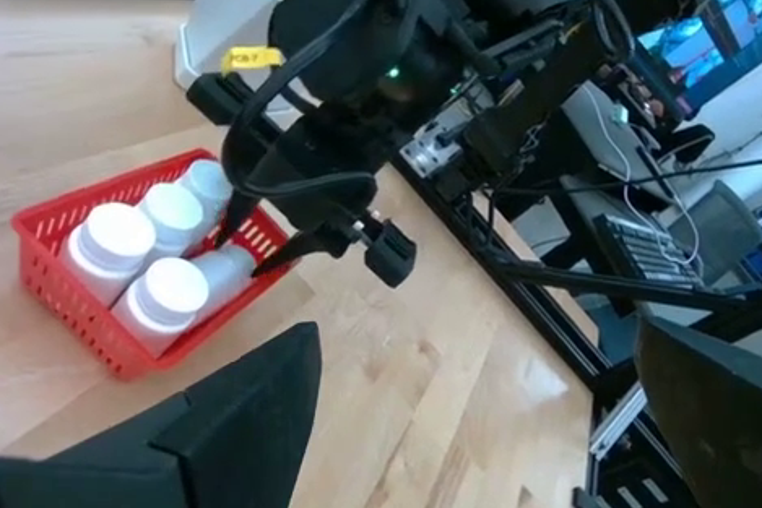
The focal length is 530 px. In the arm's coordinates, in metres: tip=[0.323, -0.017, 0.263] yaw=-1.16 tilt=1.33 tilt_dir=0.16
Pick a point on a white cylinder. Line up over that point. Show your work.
White cylinder: at (109, 244)
Where the gripper would land: below the image
Error right in the image ≈ -0.061 m
Error up in the image ≈ 0.148 m
Image right, in the arm's axes = (cos(yaw), sin(yaw)) = (cos(-1.16), sin(-1.16)) = (0.399, -0.917)
Image up, in the arm's axes = (-sin(yaw), cos(yaw)) = (0.917, 0.399)
Move = error right × image right + error up × image up = -0.061 × (0.399, -0.917) + 0.148 × (0.917, 0.399) = (0.111, 0.115) m
Target = tip + move = (0.323, -0.017) + (0.111, 0.115) = (0.434, 0.098) m
Length of the move = √(0.111² + 0.115²) = 0.160 m
Lined up before the move (within 0.02 m)? 0.160 ≥ 0.02, so no
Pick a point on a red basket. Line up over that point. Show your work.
Red basket: at (44, 223)
Where the gripper would land: below the image
Error right in the image ≈ -0.093 m
Error up in the image ≈ 0.159 m
Image right, in the arm's axes = (cos(yaw), sin(yaw)) = (cos(-1.16), sin(-1.16)) = (0.399, -0.917)
Image up, in the arm's axes = (-sin(yaw), cos(yaw)) = (0.917, 0.399)
Move = error right × image right + error up × image up = -0.093 × (0.399, -0.917) + 0.159 × (0.917, 0.399) = (0.109, 0.149) m
Target = tip + move = (0.323, -0.017) + (0.109, 0.149) = (0.432, 0.132) m
Length of the move = √(0.109² + 0.149²) = 0.185 m
Lined up before the move (within 0.02 m)? 0.185 ≥ 0.02, so no
